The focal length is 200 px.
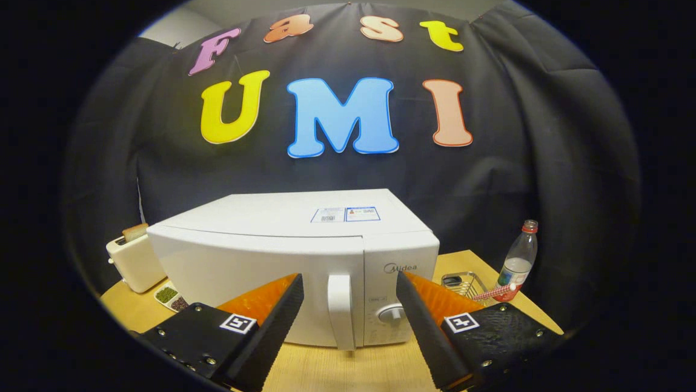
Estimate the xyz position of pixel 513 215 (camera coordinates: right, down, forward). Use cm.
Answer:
(60.7, 8.1, 53.9)

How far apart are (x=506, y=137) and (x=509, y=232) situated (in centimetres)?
40.8

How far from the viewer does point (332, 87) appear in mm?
556

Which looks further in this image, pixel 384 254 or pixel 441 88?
pixel 441 88

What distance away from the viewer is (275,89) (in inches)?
21.86

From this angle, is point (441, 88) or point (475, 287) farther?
point (441, 88)

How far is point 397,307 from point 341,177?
489 millimetres

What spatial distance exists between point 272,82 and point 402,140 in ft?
1.668

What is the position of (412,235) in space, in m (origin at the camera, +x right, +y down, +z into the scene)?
(0.057, 0.040, 0.164)

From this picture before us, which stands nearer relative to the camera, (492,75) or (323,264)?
(323,264)

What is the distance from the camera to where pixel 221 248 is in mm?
158

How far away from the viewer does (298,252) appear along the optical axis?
155mm

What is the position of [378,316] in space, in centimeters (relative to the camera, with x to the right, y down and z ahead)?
(3.1, 14.8, 17.4)

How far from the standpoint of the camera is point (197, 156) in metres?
0.573

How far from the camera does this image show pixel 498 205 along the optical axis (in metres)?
0.553

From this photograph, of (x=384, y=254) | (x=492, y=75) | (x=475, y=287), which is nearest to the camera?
(x=384, y=254)

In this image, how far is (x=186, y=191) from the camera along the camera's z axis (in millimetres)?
585

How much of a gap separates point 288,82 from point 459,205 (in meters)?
0.750

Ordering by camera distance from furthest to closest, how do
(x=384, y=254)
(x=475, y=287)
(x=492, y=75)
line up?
1. (x=492, y=75)
2. (x=475, y=287)
3. (x=384, y=254)

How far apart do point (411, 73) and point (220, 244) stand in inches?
29.38

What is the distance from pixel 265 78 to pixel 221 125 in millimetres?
250

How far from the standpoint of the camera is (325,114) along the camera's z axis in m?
0.573

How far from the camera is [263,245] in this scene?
16.1cm
